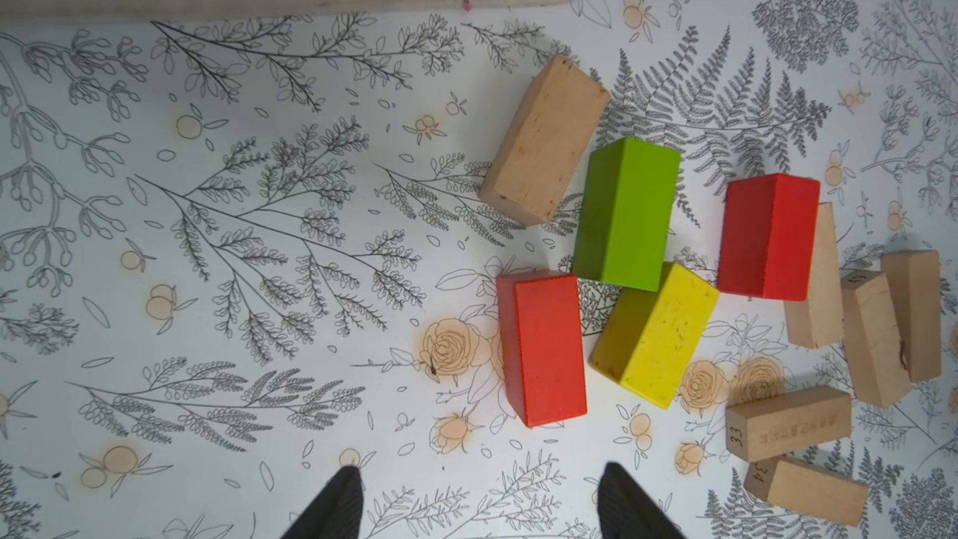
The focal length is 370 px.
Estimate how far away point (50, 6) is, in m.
0.135
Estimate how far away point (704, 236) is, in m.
0.208
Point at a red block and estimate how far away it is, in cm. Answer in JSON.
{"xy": [773, 205], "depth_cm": 18.4}
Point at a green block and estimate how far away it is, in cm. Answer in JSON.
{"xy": [633, 170], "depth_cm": 16.4}
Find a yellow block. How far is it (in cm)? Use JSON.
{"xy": [647, 343], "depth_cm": 17.1}
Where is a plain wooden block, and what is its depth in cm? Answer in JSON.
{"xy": [784, 423], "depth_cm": 20.9}
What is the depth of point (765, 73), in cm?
21.0
